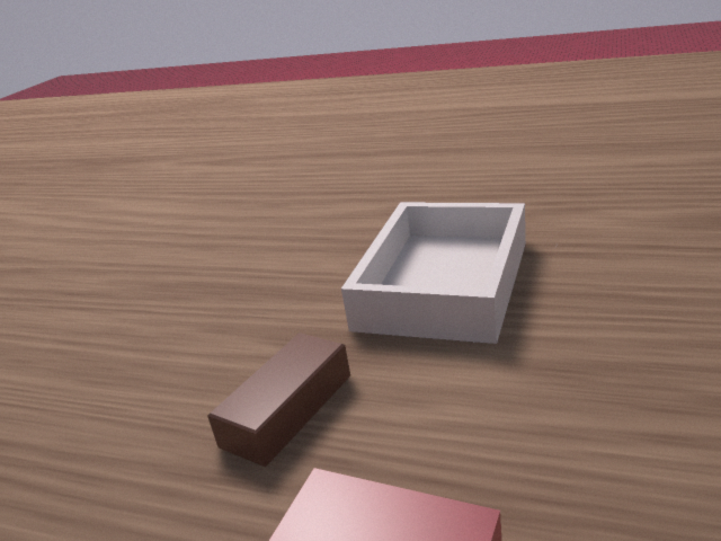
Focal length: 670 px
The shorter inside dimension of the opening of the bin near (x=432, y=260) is 2 inches.
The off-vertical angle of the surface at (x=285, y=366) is 90°.
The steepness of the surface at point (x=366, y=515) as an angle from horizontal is 0°.
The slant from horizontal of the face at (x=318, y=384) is 90°.
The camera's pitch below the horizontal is 28°.
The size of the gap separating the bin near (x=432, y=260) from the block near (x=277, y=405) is 1 inch.
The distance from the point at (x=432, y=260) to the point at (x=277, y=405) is 5 inches.
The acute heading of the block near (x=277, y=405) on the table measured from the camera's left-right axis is 57°.
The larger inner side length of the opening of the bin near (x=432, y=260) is 3 inches.
